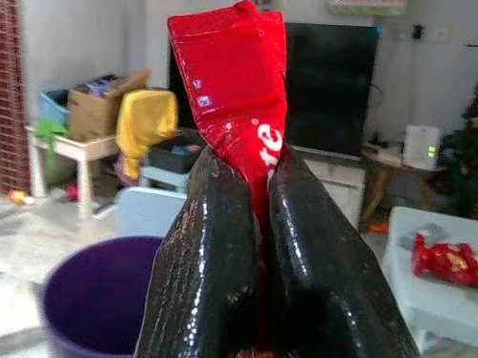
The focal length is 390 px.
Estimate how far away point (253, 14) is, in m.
0.105
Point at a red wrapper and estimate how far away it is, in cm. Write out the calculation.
Location: (238, 83)
Edges: (197, 127), (287, 106)
Size in the image = √((287 − 197)² + (127 − 106)²) = 92 px
True size ≈ 2.3 cm
Distance = focal length × true size ÷ size in the image = 390 × 2.3 ÷ 92 = 9.7 cm
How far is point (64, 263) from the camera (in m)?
0.619
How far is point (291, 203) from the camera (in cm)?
6.8
